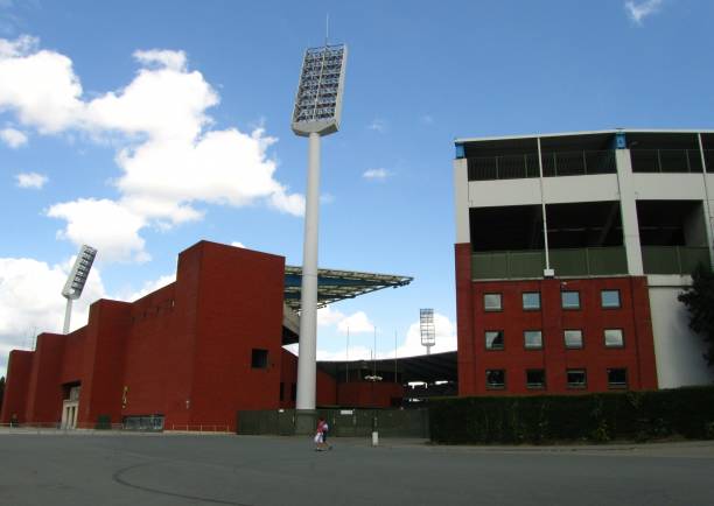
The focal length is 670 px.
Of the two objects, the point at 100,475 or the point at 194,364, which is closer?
the point at 100,475

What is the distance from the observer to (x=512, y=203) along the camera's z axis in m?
42.7

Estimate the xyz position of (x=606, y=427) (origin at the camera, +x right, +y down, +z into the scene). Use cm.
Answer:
(1113, 779, 2973)

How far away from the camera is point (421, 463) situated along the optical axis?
21.7 metres

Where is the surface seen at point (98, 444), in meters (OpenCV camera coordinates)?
(-12.45, 9.25, 32.06)

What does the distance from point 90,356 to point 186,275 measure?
2283cm

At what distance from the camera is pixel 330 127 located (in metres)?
57.6

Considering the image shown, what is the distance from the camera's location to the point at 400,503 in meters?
12.3

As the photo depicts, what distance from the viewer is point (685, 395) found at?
94.5 ft

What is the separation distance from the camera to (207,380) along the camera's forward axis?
178ft

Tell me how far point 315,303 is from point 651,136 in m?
27.9

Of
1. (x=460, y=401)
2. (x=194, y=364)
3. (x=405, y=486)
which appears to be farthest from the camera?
(x=194, y=364)

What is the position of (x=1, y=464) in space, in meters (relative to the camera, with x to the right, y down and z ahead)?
(-10.40, 6.20, 19.47)

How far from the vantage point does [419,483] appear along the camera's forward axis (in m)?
15.5

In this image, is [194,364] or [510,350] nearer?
[510,350]

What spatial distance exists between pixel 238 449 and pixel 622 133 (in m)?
29.8

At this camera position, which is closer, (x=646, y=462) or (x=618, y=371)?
(x=646, y=462)

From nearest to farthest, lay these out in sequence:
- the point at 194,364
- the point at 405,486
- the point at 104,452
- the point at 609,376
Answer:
the point at 405,486, the point at 104,452, the point at 609,376, the point at 194,364

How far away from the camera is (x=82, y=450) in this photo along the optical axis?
2683 cm

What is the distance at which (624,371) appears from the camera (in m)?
38.5

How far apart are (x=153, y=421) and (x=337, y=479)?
48.1 meters

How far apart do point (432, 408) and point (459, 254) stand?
1163 cm

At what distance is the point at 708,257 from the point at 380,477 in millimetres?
31668
